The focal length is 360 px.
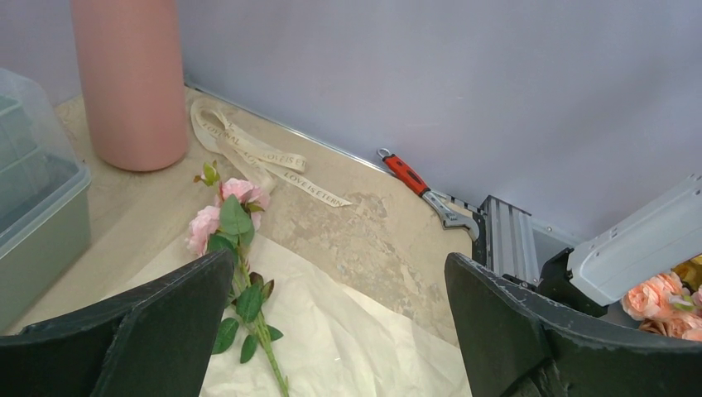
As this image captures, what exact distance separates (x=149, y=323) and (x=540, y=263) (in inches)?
27.42

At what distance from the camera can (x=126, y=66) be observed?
0.40m

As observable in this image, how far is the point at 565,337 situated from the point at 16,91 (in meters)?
0.39

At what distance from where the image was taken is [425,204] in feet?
2.21

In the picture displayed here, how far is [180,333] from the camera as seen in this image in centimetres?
10.4

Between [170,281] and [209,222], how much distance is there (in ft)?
1.12

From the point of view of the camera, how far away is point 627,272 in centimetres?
38.6

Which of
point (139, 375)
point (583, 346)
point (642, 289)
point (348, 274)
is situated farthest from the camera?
point (642, 289)

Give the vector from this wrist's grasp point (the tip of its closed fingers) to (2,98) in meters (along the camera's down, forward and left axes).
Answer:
(-0.101, 0.121, 0.260)

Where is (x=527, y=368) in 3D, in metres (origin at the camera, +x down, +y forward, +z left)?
(0.038, 0.079, -0.038)

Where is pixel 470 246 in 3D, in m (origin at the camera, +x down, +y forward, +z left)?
(0.084, 0.635, -0.204)

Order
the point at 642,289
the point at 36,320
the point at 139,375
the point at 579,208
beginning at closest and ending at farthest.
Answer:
the point at 139,375 < the point at 36,320 < the point at 642,289 < the point at 579,208

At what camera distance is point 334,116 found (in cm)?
71.1

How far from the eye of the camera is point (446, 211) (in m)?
0.66

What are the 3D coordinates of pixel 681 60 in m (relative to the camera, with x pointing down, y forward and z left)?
(-0.201, 0.511, -0.470)

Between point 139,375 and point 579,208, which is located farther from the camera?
point 579,208

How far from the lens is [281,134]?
26.66 inches

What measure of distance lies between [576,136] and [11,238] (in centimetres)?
75.8

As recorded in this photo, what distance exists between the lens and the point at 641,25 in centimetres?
49.7

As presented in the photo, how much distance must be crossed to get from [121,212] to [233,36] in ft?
1.26

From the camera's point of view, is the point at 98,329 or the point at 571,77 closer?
the point at 98,329

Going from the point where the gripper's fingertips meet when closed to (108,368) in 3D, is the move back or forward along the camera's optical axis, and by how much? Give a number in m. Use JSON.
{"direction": "back", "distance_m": 0.075}

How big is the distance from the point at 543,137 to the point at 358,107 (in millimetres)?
343

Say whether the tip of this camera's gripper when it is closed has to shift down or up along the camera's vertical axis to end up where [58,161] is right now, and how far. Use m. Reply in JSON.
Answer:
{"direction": "up", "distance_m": 0.060}

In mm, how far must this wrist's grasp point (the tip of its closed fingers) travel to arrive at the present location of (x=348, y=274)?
371

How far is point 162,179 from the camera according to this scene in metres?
0.52

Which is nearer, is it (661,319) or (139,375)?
(139,375)
